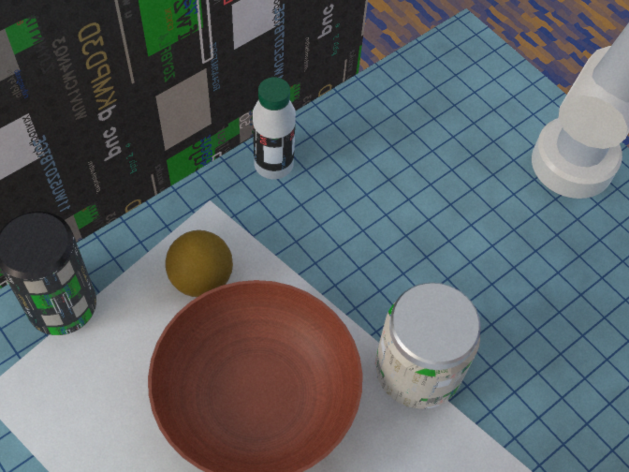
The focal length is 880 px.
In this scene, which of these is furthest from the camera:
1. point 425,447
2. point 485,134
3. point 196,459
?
point 485,134

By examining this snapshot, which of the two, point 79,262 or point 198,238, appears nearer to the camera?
point 79,262

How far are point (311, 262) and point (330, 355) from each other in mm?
113

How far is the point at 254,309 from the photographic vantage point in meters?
0.82

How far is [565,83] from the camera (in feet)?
6.07

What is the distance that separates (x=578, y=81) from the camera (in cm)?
84.1

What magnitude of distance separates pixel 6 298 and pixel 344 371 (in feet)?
1.10

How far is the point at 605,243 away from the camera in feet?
2.97

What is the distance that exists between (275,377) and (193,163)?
20.69 inches

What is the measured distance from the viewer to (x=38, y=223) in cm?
74.8

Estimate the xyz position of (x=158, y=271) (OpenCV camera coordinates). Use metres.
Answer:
(-0.153, 0.035, 0.867)

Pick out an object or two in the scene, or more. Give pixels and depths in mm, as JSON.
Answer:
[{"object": "can", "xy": [46, 272], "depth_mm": 727}, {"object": "bottle", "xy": [273, 129], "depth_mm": 856}, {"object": "ball", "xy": [198, 262], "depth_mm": 805}, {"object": "jar", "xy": [427, 345], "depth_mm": 725}]

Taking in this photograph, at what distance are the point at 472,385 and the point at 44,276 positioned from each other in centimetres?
39.6

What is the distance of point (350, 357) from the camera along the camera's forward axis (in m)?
0.79

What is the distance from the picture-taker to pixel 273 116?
2.775ft

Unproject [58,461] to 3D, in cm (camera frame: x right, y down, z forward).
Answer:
(-22.4, 19.7, 76.9)

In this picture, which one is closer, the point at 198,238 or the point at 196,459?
the point at 196,459

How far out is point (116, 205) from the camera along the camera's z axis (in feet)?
3.97
